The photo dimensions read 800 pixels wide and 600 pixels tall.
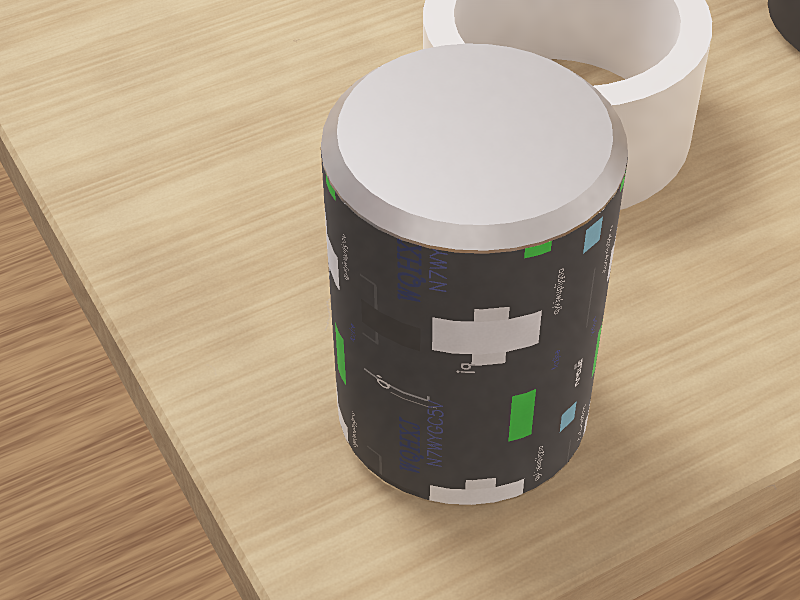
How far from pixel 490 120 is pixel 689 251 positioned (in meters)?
0.15

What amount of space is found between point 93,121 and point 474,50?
0.655ft

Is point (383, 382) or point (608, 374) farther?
point (608, 374)

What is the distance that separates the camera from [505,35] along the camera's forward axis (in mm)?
510

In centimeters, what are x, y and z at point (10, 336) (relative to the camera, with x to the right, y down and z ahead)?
(-47.3, 4.4, 167.3)

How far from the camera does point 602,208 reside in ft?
1.04

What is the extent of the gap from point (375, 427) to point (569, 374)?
5.5 centimetres

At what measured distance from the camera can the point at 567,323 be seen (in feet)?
1.11

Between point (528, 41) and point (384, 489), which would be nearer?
point (384, 489)

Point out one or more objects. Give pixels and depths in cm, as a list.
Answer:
- can (469, 266): 31.2 cm

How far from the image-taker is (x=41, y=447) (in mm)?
1561

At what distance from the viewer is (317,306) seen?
1.441ft

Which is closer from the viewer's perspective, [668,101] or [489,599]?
[489,599]

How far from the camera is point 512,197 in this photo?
0.31 meters

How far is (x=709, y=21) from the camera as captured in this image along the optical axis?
1.508ft

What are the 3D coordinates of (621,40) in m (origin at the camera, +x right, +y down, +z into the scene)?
(0.081, -0.095, 0.505)

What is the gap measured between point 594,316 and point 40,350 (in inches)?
54.90

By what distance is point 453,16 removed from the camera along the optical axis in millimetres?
462
